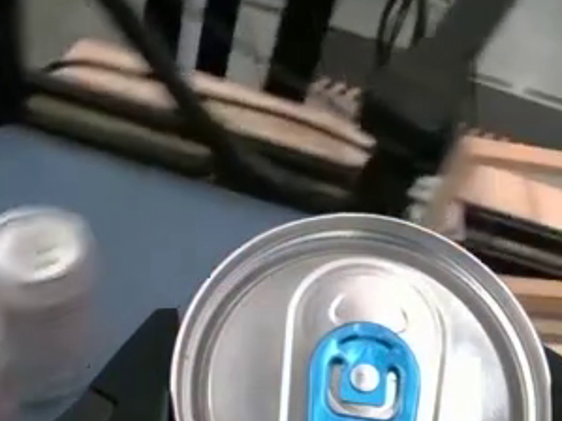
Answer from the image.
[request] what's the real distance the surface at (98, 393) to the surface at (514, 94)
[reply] Roughly 107 in.
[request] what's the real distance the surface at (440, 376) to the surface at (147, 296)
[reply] Roughly 16 in.
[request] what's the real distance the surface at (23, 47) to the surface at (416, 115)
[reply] Roughly 13 in.
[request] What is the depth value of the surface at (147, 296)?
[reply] Somewhere near 18 in.
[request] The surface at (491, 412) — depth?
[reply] Roughly 3 in from the viewpoint.
